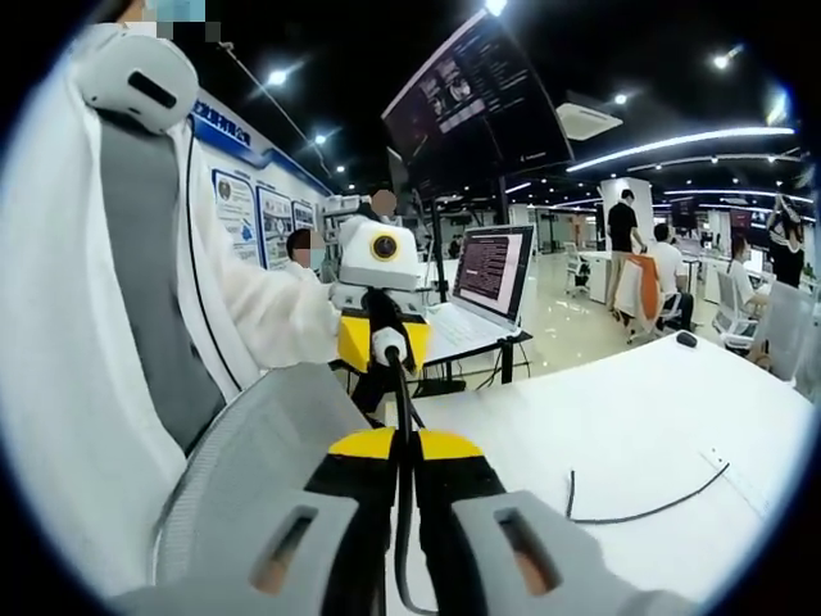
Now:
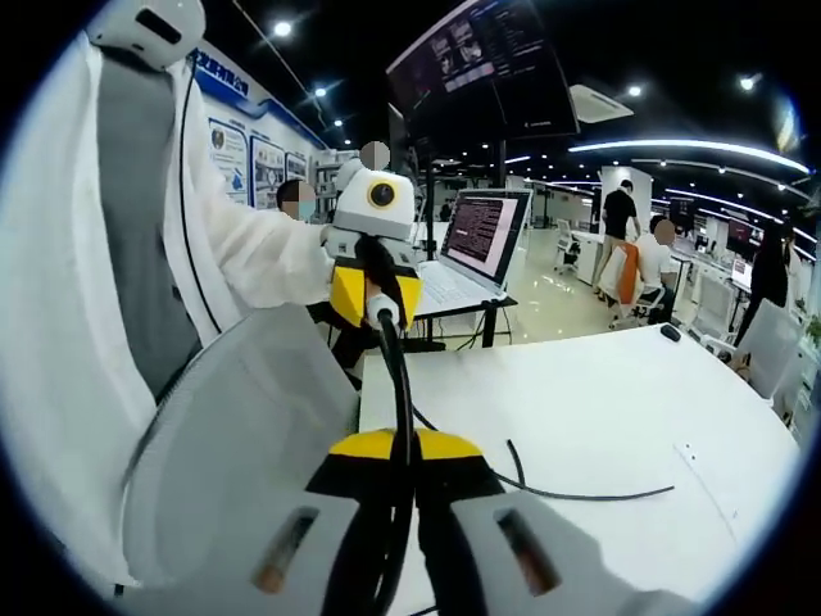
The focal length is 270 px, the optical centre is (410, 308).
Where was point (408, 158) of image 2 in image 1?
[412, 200]
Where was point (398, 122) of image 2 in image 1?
[398, 164]
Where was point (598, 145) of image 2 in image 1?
[594, 161]
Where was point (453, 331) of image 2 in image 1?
[472, 367]
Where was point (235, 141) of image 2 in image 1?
[242, 192]
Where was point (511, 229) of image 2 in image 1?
[519, 264]
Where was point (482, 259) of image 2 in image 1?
[494, 297]
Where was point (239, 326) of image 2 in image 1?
[258, 383]
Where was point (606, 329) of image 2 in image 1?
[624, 346]
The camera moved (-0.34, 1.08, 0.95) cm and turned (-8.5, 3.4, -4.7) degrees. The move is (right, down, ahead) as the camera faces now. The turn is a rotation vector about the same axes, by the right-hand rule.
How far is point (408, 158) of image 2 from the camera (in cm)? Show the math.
Match in image 1: (412, 200)
Lens distortion: too large to triangulate
Depth ≈ 132.8 cm
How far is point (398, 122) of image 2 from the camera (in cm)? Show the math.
Match in image 1: (398, 164)
Lens distortion: too large to triangulate
Depth ≈ 110.2 cm
